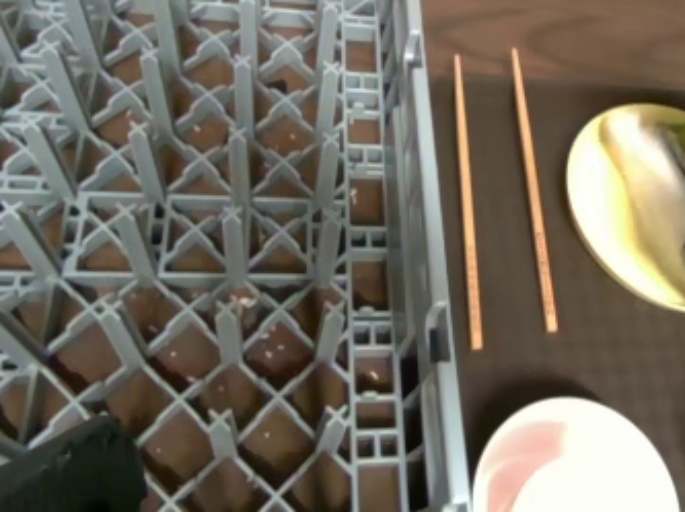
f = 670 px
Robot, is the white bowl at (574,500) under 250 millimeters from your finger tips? No
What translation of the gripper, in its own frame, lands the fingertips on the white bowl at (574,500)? 81 millimeters right; 258 millimeters down; 214 millimeters forward
